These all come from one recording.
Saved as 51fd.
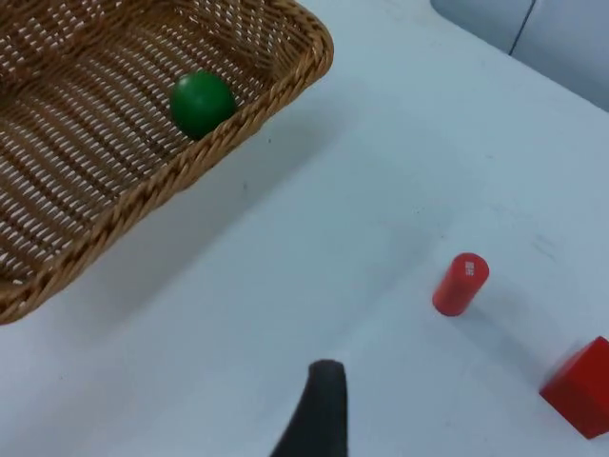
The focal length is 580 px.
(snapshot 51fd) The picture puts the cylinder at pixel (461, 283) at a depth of 17.6 inches.
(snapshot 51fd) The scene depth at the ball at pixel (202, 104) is 18.0 inches.
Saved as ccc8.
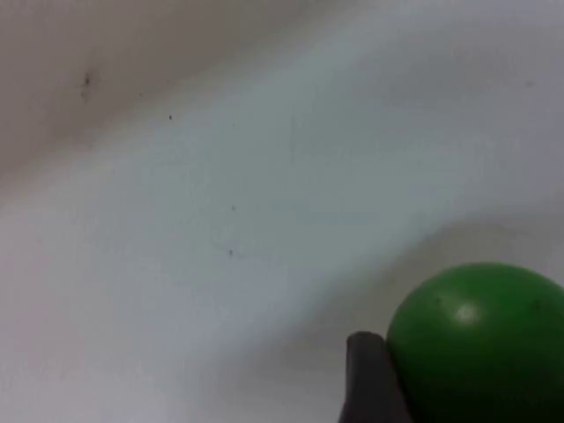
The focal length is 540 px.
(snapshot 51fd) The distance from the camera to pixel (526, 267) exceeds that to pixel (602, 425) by 4.0 inches.
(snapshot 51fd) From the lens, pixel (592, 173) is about 23.0 inches away.
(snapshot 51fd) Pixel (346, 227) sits 21.0 inches from the camera.
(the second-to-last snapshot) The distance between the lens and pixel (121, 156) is 19.8 inches.
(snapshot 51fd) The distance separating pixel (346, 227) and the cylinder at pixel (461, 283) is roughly 5.0 inches.
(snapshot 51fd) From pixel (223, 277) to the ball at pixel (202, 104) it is 5.7 inches.
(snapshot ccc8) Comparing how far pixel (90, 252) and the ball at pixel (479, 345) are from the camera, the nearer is the ball at pixel (479, 345).
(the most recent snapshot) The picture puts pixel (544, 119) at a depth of 6.0 inches.
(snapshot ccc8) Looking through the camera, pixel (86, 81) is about 5.9 inches away.
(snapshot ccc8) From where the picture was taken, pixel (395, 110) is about 6.0 inches away.
